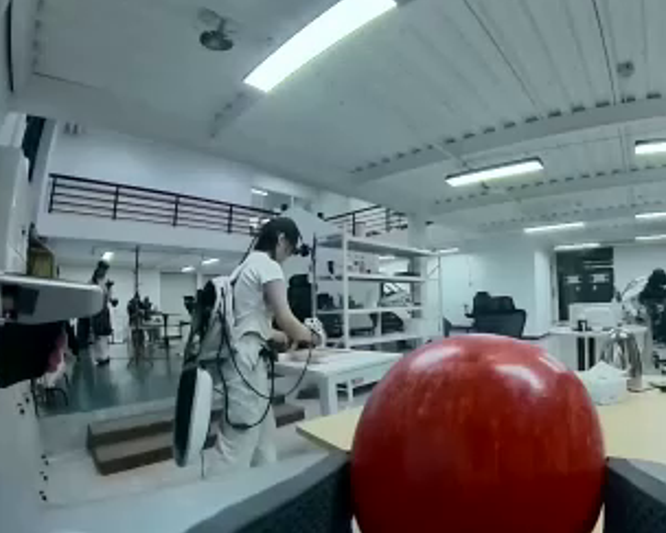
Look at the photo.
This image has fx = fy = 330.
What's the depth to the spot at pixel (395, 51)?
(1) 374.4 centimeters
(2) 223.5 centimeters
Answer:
2
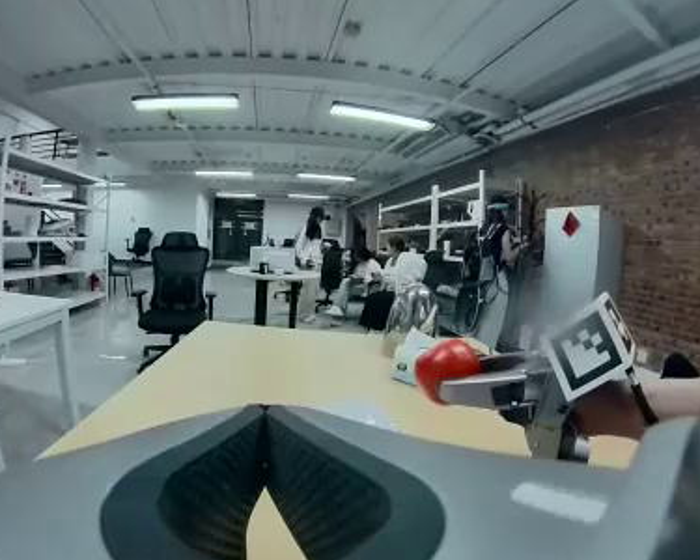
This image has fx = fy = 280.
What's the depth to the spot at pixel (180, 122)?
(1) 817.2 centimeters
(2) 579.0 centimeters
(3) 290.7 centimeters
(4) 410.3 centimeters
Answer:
3
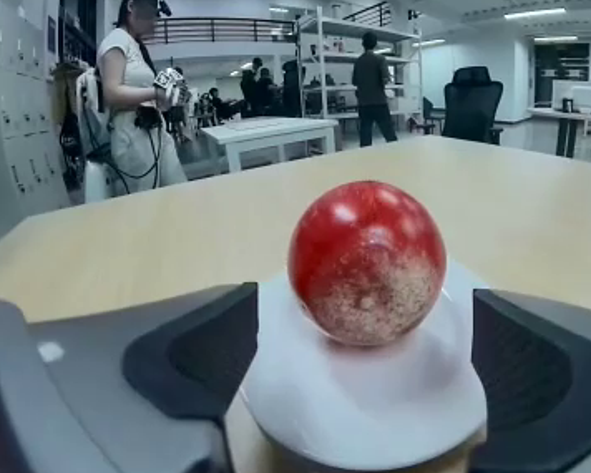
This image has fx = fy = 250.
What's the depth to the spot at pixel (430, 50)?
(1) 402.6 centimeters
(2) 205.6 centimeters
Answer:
1
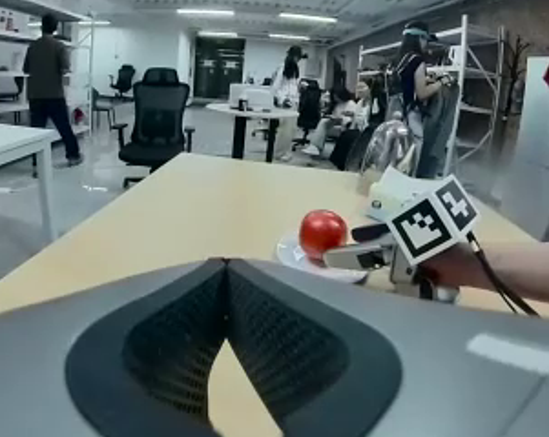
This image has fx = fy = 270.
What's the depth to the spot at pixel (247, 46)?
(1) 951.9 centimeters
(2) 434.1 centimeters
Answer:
2
